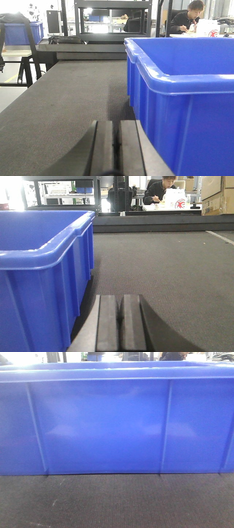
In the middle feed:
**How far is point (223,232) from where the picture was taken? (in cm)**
About 87.8 cm.

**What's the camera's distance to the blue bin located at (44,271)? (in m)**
Around 0.182 m.

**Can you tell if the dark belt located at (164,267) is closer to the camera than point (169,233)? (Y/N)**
Y.

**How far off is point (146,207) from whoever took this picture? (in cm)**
Approximately 220.5 cm.

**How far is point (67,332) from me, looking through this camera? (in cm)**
Maybe 24.8 cm.

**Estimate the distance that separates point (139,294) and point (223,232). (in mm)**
Around 693 mm.

